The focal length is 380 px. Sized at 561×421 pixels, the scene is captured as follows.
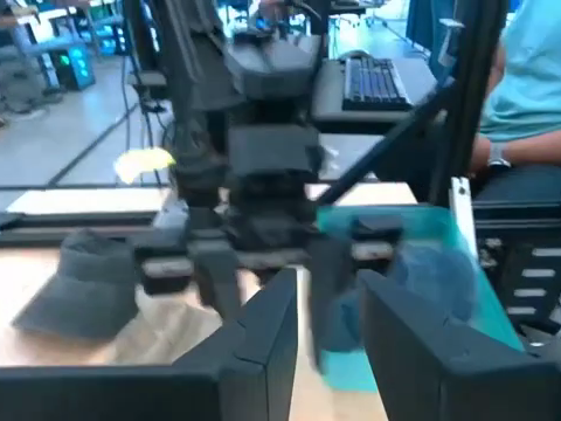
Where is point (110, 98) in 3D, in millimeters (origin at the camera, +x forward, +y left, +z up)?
(4228, 1890, 1241)

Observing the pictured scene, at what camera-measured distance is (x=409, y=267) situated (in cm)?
44.3

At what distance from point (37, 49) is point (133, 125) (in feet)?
5.536

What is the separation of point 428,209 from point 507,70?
665 millimetres

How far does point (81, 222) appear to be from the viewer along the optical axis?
632mm

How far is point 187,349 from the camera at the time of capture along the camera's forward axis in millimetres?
369

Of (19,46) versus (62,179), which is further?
(19,46)

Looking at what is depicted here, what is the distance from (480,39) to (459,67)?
0.117 ft

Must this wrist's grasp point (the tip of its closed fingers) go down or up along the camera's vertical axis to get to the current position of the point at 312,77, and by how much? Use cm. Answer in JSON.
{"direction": "up", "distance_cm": 10.9}

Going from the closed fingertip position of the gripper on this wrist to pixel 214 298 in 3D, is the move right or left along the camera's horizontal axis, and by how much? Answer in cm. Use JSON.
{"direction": "left", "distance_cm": 5.3}

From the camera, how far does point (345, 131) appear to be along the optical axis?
2.963 ft

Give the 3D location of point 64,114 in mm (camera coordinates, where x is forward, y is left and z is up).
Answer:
(3862, 2190, 979)

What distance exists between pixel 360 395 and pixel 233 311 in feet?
0.717

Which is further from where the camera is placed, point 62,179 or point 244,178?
point 62,179

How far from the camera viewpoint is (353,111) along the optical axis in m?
0.895

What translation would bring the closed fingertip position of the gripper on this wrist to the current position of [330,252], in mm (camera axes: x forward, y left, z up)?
(129, -19, -6)

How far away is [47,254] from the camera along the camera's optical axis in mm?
579

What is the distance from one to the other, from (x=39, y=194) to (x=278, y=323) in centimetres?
81.4

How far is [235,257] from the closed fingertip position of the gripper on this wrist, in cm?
12.9

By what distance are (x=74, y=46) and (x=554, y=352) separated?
506.9cm

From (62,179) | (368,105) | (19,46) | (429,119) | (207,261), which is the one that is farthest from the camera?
(19,46)

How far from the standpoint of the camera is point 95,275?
47.6 centimetres

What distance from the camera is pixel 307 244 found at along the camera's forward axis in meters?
0.257

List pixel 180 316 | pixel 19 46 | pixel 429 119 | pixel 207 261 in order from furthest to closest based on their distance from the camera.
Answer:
1. pixel 19 46
2. pixel 429 119
3. pixel 180 316
4. pixel 207 261

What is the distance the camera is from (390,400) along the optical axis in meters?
0.080

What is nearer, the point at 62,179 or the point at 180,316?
the point at 180,316

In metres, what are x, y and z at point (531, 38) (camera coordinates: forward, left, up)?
(0.881, -0.594, 0.409)
